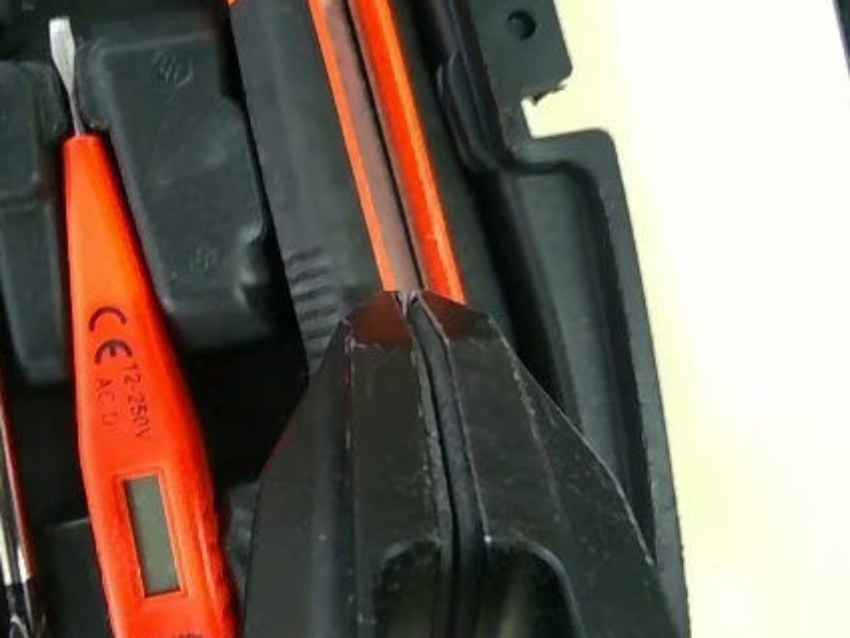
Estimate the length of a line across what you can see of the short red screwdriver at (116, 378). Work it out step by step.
Real size ≈ 1.4 cm
Endpoints: (75, 386), (177, 367)
Size in pixels = sqrt((177 - 75)^2 + (386 - 367)^2) = 104 px
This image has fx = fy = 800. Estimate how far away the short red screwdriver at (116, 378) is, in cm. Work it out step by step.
Distance from the camera = focal length * real size / size in pixels = 800 * 1.4 / 104 = 10.8 cm
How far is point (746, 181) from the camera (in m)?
0.14
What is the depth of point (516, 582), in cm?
6.0
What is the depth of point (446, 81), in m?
0.12
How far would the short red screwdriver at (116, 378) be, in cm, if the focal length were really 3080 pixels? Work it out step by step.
Distance from the camera = focal length * real size / size in pixels = 3080 * 1.4 / 104 = 41.5 cm
